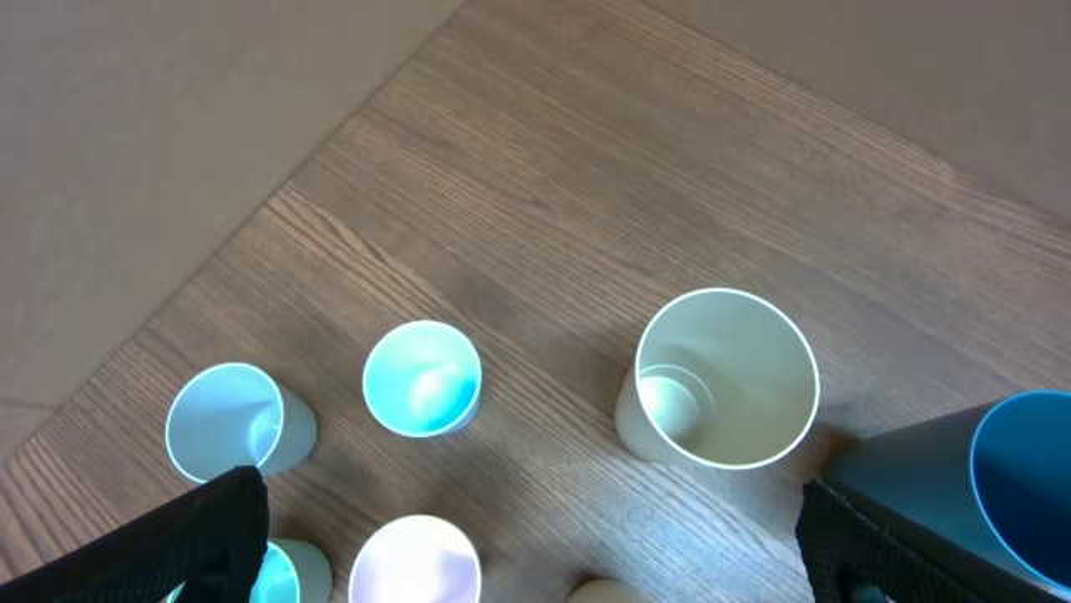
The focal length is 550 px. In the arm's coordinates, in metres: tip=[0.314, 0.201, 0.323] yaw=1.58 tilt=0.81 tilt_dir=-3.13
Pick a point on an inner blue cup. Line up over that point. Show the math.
Inner blue cup: at (422, 367)
Where the gripper would land: (535, 501)
Offset right in the image: about -0.088 m
Offset up in the image: about 0.096 m
Image right, in the arm's axes = (cos(yaw), sin(yaw)) = (cos(1.58), sin(1.58)) = (-0.009, 1.000)
Image up, in the arm's axes = (-sin(yaw), cos(yaw)) = (-1.000, -0.009)
Move = offset right * image right + offset up * image up = -0.088 * (-0.009, 1.000) + 0.096 * (-1.000, -0.009) = (-0.095, -0.089) m
New position = tip + move = (0.314, 0.201) + (-0.095, -0.089) = (0.219, 0.112) m
Length of the move = sqrt((-0.095)^2 + (-0.089)^2) = 0.130 m
Lined up before moving (within 0.02 m)? 0.130 >= 0.02, so no
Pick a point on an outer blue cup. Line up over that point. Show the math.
Outer blue cup: at (968, 471)
Where the gripper would land: (535, 501)
Offset right in the image: about 0.208 m
Offset up in the image: about 0.014 m
Image right, in the arm's axes = (cos(yaw), sin(yaw)) = (cos(1.58), sin(1.58)) = (-0.009, 1.000)
Image up, in the arm's axes = (-sin(yaw), cos(yaw)) = (-1.000, -0.009)
Move = offset right * image right + offset up * image up = 0.208 * (-0.009, 1.000) + 0.014 * (-1.000, -0.009) = (-0.016, 0.208) m
New position = tip + move = (0.314, 0.201) + (-0.016, 0.208) = (0.298, 0.409) m
Length of the move = sqrt((-0.016)^2 + 0.208^2) = 0.209 m
Lined up before moving (within 0.02 m)? 0.209 >= 0.02, so no
